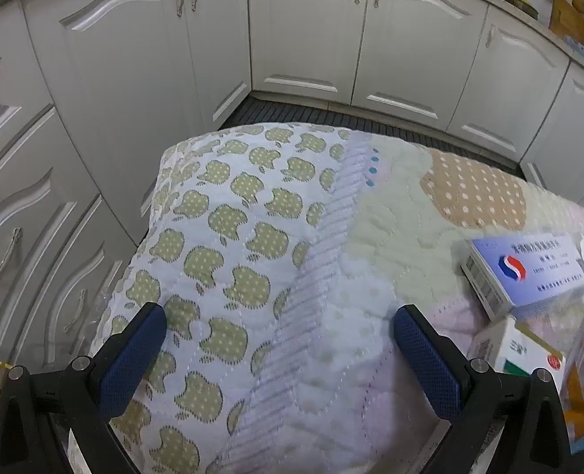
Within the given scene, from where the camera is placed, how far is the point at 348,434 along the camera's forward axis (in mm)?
73

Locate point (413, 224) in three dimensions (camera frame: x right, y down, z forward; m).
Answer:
(0.057, -0.006, 0.119)

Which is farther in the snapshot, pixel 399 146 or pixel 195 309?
pixel 399 146

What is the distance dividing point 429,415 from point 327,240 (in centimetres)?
8.3

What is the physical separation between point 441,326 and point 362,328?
3.5 centimetres

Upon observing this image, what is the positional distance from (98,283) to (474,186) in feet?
2.23

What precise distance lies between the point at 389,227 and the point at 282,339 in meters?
0.07

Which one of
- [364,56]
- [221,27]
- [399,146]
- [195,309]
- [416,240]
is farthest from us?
[364,56]

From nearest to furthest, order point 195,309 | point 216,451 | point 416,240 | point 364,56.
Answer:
point 216,451
point 195,309
point 416,240
point 364,56

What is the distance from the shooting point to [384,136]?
150mm

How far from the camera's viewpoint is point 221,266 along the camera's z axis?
0.10m

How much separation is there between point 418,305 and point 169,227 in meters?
0.11

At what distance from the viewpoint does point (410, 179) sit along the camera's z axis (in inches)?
5.25

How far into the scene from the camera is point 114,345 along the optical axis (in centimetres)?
6.6

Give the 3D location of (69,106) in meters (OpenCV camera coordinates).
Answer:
(-0.379, -0.225, 0.307)

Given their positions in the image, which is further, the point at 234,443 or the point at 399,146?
the point at 399,146

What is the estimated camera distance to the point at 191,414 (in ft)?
0.24

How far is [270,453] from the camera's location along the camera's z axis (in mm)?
68

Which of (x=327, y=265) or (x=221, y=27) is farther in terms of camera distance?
(x=221, y=27)

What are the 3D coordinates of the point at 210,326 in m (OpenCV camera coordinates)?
(-0.029, 0.032, 0.090)

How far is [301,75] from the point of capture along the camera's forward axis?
1.04 m

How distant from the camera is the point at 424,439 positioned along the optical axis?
0.07 meters

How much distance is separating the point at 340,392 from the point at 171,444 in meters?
0.06
